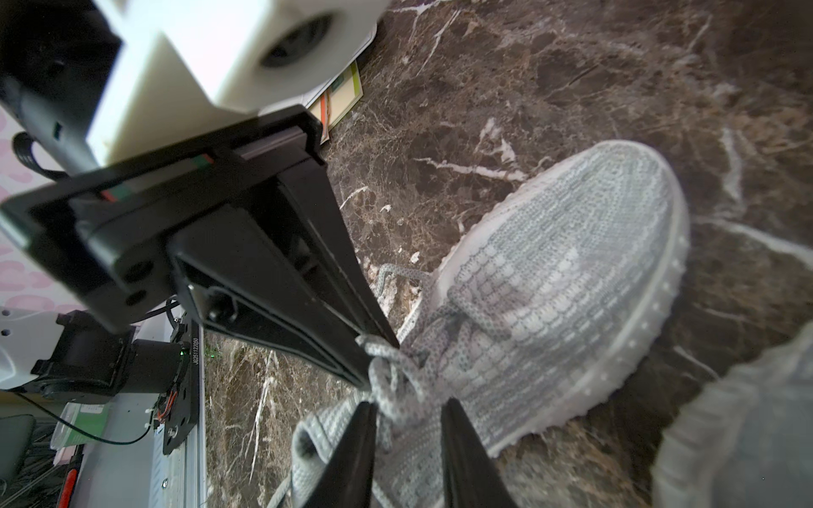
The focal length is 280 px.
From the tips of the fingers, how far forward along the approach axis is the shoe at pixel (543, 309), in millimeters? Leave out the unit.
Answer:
27
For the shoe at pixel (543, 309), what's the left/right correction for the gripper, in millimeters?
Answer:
right: 53
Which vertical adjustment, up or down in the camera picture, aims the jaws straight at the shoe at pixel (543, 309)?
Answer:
up
